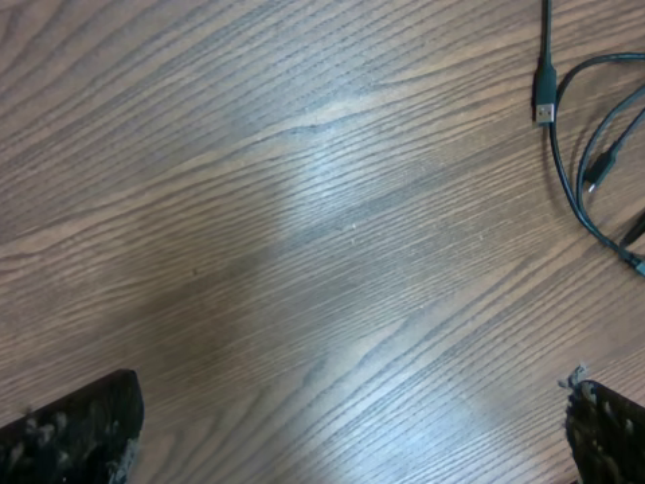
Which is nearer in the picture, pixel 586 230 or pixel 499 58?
pixel 499 58

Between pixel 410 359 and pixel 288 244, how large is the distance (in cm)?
12.8

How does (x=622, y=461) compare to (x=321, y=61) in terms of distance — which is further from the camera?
(x=321, y=61)

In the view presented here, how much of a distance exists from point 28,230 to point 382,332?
0.797ft

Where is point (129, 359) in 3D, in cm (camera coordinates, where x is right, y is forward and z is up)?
(-12.9, 30.7, -8.0)

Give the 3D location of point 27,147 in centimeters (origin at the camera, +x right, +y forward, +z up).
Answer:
(-18.1, 28.5, 5.9)

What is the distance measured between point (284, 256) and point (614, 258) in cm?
26.7

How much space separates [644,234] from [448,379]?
20.3 cm

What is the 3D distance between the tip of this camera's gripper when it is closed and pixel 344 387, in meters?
0.24

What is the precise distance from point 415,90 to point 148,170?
188mm

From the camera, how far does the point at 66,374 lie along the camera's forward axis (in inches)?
11.96

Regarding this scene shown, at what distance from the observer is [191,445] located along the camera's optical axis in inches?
12.54

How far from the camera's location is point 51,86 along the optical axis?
0.925 feet

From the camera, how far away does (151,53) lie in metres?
0.28

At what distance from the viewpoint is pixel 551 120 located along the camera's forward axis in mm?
308

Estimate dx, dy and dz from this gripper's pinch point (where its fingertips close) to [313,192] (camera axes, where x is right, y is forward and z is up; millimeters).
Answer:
(-13, 210, 68)

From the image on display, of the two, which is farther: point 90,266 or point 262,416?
point 262,416

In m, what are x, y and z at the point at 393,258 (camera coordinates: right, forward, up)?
(0.052, 0.317, -0.012)

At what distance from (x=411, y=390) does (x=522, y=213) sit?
16.1 centimetres

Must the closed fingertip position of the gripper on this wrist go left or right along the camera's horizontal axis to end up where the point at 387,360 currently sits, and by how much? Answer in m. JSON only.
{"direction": "right", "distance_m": 0.042}

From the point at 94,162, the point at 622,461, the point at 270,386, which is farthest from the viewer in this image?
the point at 270,386

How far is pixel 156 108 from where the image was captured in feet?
0.95

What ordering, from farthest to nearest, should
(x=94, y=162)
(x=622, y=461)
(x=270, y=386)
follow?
(x=270, y=386), (x=94, y=162), (x=622, y=461)

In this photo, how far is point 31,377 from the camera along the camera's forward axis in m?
0.30

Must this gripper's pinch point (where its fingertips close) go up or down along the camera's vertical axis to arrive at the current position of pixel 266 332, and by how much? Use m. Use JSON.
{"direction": "down", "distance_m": 0.030}

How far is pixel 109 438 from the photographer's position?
8.7cm

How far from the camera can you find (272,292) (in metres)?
0.31
